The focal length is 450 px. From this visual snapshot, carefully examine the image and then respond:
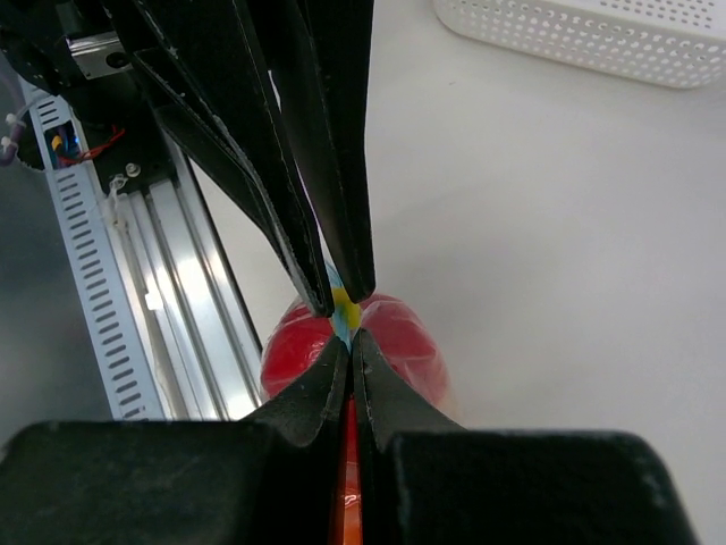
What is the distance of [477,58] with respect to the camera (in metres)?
0.46

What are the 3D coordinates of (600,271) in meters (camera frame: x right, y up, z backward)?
(0.208, 0.004, -0.387)

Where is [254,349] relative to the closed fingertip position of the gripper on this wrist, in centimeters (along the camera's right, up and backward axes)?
(-8.7, -4.1, -22.5)

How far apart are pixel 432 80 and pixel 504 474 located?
18.76 inches

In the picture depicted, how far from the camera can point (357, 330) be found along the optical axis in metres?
0.14

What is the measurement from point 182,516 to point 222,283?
379mm

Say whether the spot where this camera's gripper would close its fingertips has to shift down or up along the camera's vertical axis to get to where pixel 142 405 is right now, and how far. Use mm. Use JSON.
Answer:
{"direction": "down", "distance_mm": 86}

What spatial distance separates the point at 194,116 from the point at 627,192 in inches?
16.34

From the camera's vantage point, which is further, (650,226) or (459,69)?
(459,69)

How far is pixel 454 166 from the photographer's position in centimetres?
42.2

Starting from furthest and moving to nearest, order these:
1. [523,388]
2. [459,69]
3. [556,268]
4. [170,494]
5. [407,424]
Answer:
[459,69]
[556,268]
[523,388]
[407,424]
[170,494]

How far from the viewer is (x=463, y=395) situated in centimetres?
35.9

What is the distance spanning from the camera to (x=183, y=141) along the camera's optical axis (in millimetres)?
129

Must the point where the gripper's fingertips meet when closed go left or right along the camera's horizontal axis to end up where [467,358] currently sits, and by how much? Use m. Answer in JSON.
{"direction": "right", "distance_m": 0.091}

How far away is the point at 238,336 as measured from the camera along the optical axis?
378 mm

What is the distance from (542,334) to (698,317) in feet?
0.44

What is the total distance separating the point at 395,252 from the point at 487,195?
0.10 metres

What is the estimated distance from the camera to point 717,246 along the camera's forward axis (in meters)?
0.39

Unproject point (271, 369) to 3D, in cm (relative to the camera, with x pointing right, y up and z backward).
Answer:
(-3.4, -3.5, -16.7)

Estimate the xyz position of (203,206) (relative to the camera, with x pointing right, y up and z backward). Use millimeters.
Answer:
(-150, 66, -417)

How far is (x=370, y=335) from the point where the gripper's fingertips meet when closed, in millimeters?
12

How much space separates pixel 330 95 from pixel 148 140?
40.2cm

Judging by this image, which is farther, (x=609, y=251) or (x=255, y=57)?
(x=609, y=251)

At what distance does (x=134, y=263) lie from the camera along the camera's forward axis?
0.40m

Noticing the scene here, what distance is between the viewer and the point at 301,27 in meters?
0.09

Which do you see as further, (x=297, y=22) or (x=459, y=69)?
(x=459, y=69)

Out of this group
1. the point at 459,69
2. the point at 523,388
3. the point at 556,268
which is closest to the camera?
the point at 523,388
